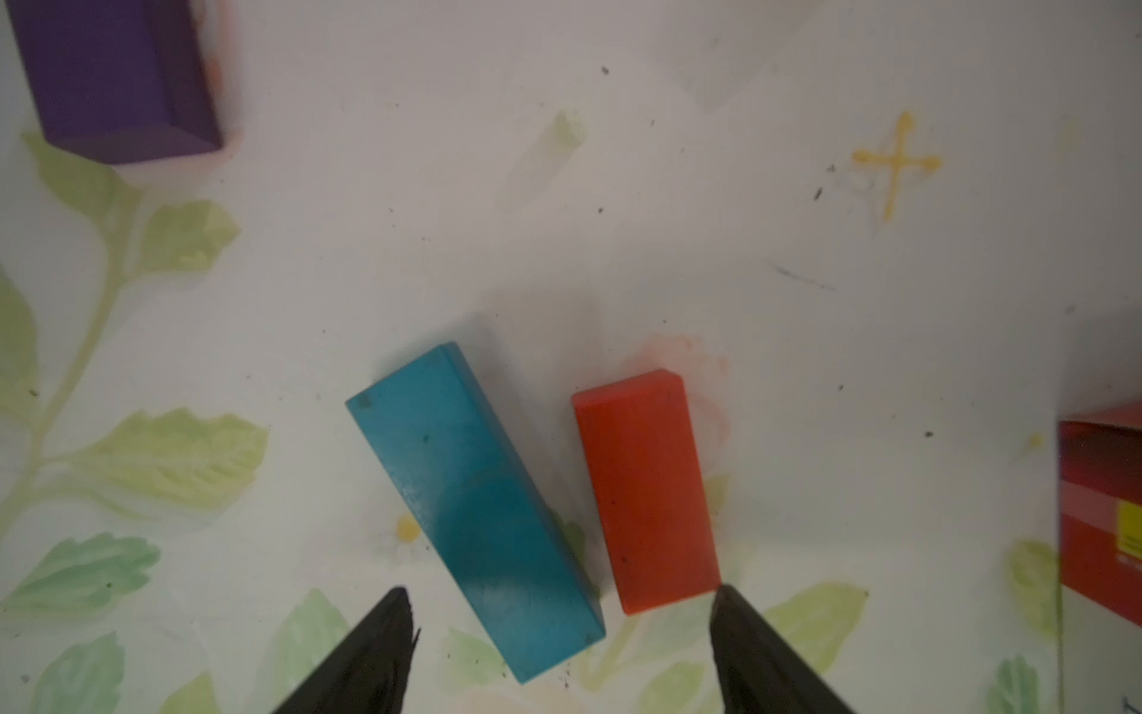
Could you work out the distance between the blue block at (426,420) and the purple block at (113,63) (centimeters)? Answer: 9.8 cm
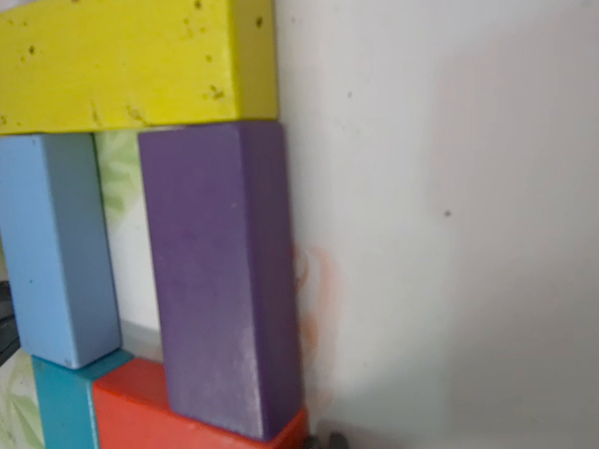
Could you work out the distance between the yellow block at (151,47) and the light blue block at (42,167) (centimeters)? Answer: 5.1 cm
